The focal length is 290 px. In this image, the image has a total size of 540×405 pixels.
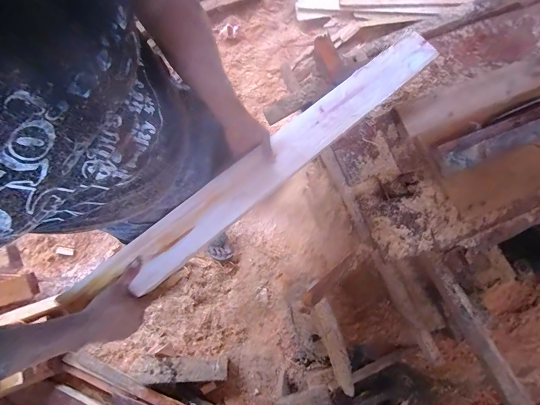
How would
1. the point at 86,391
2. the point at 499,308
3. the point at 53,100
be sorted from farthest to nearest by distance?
the point at 86,391
the point at 499,308
the point at 53,100

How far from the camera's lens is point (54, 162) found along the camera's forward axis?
235mm

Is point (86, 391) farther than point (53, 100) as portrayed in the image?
Yes

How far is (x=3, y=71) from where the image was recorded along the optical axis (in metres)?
0.169

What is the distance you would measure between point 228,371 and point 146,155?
1075 mm

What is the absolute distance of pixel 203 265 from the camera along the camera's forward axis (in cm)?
123.3

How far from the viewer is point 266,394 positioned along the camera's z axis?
3.604ft

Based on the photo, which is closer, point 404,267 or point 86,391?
point 404,267

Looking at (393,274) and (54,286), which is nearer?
(393,274)

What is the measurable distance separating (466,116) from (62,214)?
86.7 centimetres

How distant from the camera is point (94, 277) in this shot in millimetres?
540

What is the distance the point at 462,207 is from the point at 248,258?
2.607ft

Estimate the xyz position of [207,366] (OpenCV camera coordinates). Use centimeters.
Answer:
(-23.8, 63.1, 109.5)

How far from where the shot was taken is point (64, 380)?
114.0 cm

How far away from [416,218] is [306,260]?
21.25 inches

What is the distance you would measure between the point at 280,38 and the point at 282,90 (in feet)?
0.948

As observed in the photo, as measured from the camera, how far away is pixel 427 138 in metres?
0.732

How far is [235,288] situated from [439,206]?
0.827 metres

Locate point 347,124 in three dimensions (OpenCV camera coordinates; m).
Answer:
(0.176, -0.177, 0.649)

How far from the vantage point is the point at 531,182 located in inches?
28.62

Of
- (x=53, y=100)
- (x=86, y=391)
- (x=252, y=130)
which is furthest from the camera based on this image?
(x=86, y=391)

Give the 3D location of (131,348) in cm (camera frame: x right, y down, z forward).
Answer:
(-56.9, 60.4, 117.8)

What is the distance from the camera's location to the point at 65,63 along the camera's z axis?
0.199m
